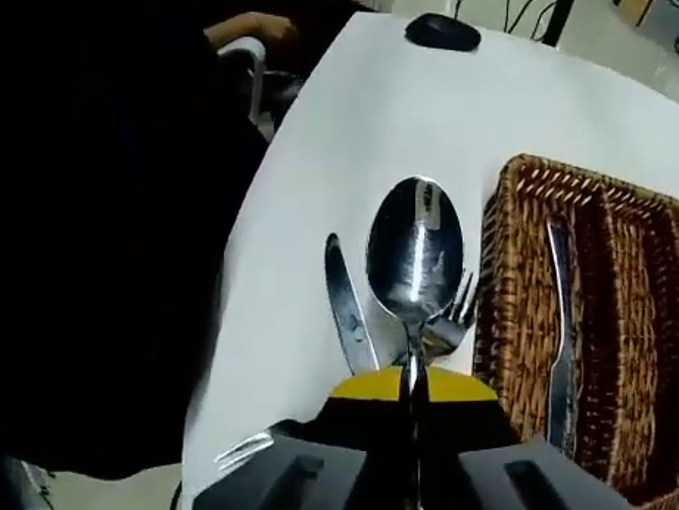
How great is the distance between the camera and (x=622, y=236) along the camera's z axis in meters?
0.19

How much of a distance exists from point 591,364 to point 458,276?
0.13 meters

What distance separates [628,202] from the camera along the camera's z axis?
0.574 ft

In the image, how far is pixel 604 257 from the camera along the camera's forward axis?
15.8 cm

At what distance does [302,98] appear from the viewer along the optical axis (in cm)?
30.2

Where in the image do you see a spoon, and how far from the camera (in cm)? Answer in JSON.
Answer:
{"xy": [416, 246], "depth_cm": 13.3}

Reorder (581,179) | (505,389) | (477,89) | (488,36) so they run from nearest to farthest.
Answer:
1. (505,389)
2. (581,179)
3. (477,89)
4. (488,36)

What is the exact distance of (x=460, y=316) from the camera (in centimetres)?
19.6

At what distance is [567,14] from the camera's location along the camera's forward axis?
1.189 ft

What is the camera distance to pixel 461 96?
28.2cm

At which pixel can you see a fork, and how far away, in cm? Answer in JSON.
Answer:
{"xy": [448, 323], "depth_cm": 19.1}

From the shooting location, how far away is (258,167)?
11.25 inches

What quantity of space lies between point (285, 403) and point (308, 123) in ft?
0.80

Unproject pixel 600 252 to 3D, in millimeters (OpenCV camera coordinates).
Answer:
(182, 2, 164)

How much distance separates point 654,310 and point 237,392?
1.107 ft

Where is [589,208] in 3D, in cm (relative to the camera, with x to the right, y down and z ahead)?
(19.1, -3.3, 18.2)

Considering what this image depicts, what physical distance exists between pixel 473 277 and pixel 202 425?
229mm

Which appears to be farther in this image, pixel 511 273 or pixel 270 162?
pixel 270 162

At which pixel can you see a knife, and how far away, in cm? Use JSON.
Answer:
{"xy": [349, 320], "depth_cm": 20.8}

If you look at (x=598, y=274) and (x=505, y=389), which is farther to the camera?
(x=598, y=274)
